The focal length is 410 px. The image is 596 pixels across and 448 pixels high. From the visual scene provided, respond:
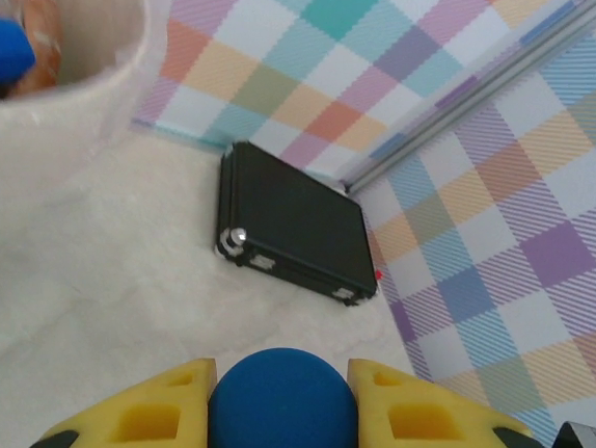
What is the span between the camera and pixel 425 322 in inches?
33.71

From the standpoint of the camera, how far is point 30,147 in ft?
0.521

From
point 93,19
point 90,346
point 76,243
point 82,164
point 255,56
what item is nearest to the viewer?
point 82,164

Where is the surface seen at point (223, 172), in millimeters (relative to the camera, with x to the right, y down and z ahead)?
(-119, -83, 647)

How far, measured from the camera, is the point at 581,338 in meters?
0.671

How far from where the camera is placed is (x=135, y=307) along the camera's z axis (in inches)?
18.08

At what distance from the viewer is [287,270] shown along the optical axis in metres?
0.617

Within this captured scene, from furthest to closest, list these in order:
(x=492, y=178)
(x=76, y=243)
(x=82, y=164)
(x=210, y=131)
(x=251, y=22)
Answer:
(x=492, y=178) → (x=210, y=131) → (x=251, y=22) → (x=76, y=243) → (x=82, y=164)

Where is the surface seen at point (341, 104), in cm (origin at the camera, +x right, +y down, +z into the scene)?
(7.8, -21.9, 75.4)

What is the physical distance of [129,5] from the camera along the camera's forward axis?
0.855 ft

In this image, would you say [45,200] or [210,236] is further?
[210,236]

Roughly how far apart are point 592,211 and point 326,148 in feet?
1.571

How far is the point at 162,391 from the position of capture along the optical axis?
0.074 meters

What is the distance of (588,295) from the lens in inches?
26.53

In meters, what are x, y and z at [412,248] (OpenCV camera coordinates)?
(0.249, 0.054, 0.898)

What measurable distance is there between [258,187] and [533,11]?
0.544 meters

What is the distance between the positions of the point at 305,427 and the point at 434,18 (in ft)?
2.295

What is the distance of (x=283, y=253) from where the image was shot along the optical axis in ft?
1.923

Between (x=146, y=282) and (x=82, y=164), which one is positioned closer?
(x=82, y=164)

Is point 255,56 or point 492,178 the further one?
point 492,178

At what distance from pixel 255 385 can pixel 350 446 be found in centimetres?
2.1

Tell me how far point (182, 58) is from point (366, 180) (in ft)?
1.761

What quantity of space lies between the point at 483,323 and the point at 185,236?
1.887 feet
